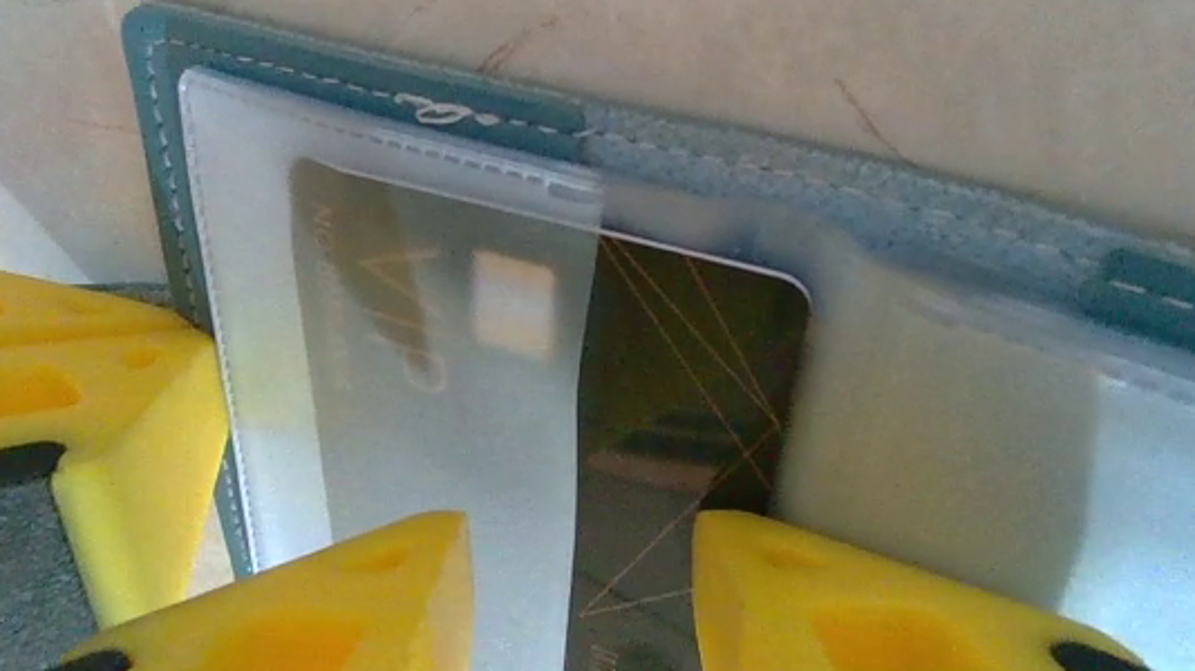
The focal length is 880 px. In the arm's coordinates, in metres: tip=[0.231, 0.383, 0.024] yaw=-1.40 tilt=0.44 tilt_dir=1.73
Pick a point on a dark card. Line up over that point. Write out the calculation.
Dark card: pixel (688, 356)
Spot straight below the gripper: (608, 514)
Gap right in the picture ≈ 0.008 m
Gap up in the picture ≈ 0.024 m
Picture right, in the arm's axes = (cos(yaw), sin(yaw)) = (cos(-1.40), sin(-1.40)) = (0.170, -0.985)
Picture up, in the arm's axes = (-sin(yaw), cos(yaw)) = (0.985, 0.170)
Move = gap right × picture right + gap up × picture up = 0.008 × (0.170, -0.985) + 0.024 × (0.985, 0.170) = (0.025, -0.004) m
New position = tip + move = (0.231, 0.383) + (0.025, -0.004) = (0.256, 0.379) m
Distance to move = √(0.025² + (-0.004)²) = 0.025 m
Lined up already (within 0.02 m)? 0.025 ≥ 0.02, so no
